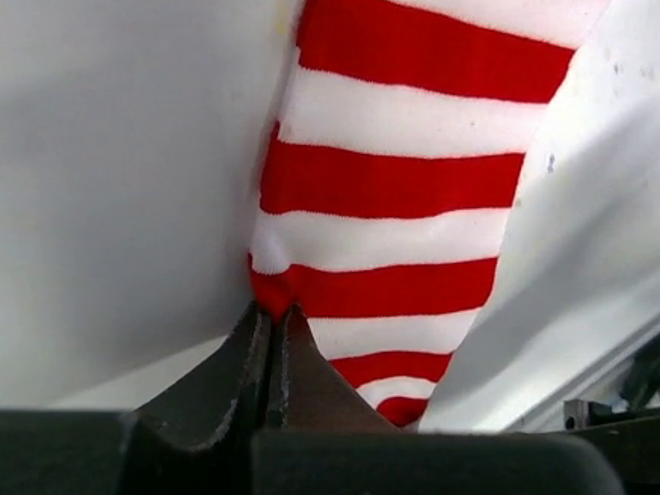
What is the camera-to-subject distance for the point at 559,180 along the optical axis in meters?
0.196

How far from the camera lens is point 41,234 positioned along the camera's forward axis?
0.341 feet

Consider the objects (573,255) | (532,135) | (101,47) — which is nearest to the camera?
(101,47)

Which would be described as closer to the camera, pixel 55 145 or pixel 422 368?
pixel 55 145

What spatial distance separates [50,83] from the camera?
9.0 centimetres

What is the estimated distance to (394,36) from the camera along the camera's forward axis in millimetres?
117

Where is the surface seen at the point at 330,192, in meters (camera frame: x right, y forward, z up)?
(0.000, 0.133, 0.012)

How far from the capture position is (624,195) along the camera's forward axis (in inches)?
9.05

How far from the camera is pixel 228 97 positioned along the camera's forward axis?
11.0 cm

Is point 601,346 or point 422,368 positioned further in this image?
point 601,346

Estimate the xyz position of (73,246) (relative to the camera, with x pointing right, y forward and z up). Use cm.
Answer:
(-4.8, 10.9, 0.0)

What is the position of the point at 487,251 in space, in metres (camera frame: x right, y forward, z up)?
(0.045, 0.174, -0.001)

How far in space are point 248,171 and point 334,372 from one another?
0.047 meters

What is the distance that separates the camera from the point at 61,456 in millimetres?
32

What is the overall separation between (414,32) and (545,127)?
72 mm

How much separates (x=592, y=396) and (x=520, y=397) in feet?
0.328

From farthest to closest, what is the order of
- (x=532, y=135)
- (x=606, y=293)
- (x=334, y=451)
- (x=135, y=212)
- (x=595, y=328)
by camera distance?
(x=595, y=328), (x=606, y=293), (x=532, y=135), (x=135, y=212), (x=334, y=451)

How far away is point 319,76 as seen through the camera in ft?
0.378

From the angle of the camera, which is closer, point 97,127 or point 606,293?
point 97,127

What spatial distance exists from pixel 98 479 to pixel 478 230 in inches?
5.73

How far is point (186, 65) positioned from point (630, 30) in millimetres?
133

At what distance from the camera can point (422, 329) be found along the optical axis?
0.179 m

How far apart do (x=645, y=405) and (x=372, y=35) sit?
1.303 ft
